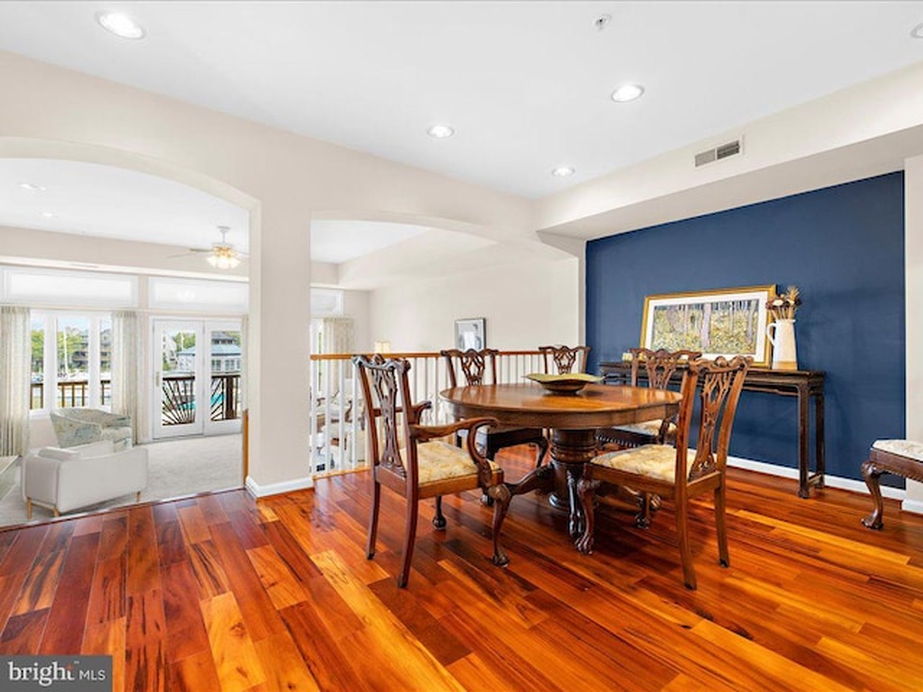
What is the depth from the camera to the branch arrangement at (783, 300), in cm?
343.9
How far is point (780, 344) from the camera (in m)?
3.428
